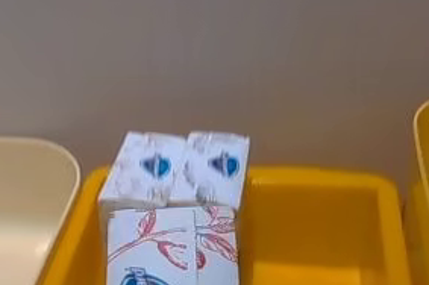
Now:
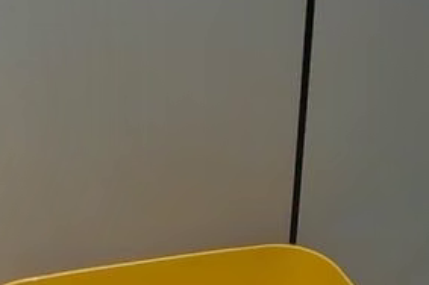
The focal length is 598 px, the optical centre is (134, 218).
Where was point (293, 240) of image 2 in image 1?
out of view
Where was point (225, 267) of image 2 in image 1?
out of view
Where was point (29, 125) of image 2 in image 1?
out of view
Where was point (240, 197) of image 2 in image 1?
out of view
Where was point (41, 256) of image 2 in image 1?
out of view
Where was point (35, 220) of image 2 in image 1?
out of view
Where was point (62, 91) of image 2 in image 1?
out of view
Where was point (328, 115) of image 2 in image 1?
out of view
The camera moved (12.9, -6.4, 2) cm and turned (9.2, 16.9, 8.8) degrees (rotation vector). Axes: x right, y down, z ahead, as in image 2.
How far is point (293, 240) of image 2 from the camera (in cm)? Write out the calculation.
Same point in image 1: out of view, so can't triangulate
Depth ~ 35.0 cm
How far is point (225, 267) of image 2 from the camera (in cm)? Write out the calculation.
Same point in image 1: out of view, so can't triangulate
Depth ~ 34.3 cm
